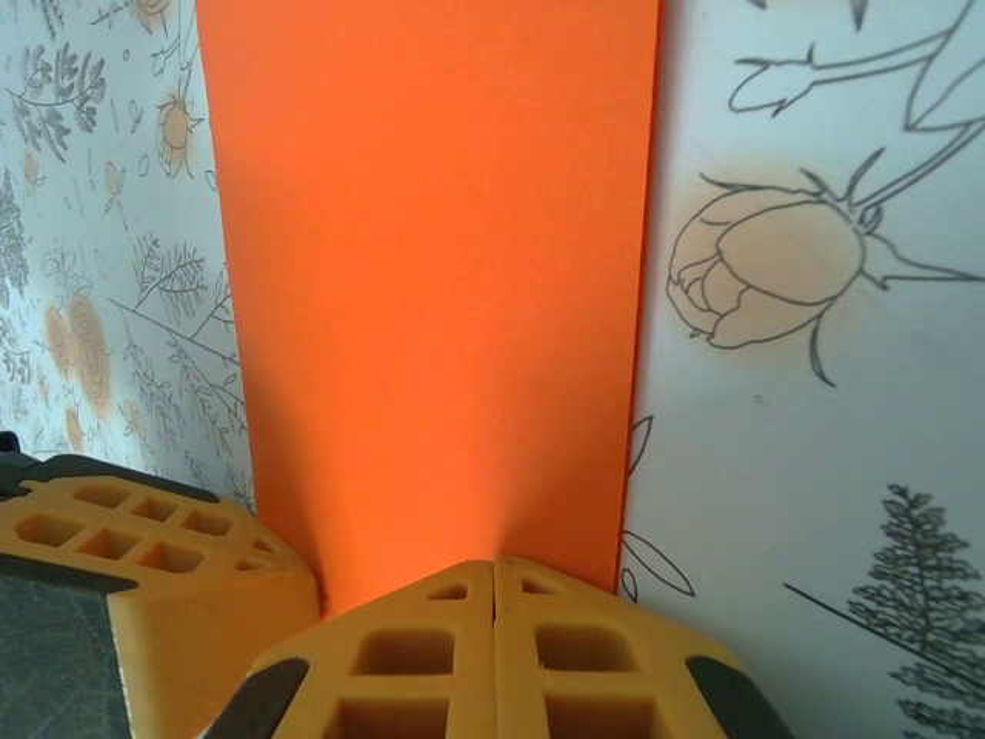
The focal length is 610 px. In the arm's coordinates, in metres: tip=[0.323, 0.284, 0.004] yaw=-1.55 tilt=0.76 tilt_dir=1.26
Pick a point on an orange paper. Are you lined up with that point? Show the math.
Orange paper: at (433, 162)
Going straight down, the gripper lands at: (503, 585)
Gap right in the image ≈ -0.012 m
Gap up in the image ≈ 0.064 m
Image right, in the arm's axes = (cos(yaw), sin(yaw)) = (cos(-1.55), sin(-1.55)) = (0.021, -1.000)
Image up, in the arm's axes = (-sin(yaw), cos(yaw)) = (1.000, 0.021)
Move = gap right * image right + gap up * image up = -0.012 * (0.021, -1.000) + 0.064 * (1.000, 0.021) = (0.064, 0.013) m
New position = tip + move = (0.323, 0.284) + (0.064, 0.013) = (0.387, 0.297) m
Distance to move = sqrt(0.064^2 + 0.013^2) = 0.065 m
Lined up (within 0.02 m)? 0.065 >= 0.02, so no
